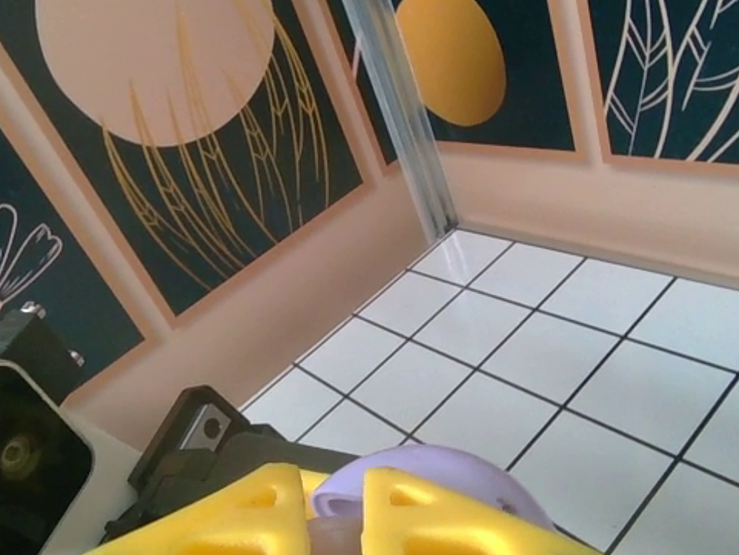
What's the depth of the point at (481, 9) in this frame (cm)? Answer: About 65.8 cm from the camera.
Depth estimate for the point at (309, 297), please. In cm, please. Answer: About 80.8 cm.
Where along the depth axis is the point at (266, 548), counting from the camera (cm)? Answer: Close to 6.8 cm.
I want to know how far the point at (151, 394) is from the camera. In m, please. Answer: Estimated at 0.693 m.
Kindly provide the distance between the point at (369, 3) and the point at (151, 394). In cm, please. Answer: Close to 53.8 cm.
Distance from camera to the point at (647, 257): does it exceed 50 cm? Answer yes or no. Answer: Yes
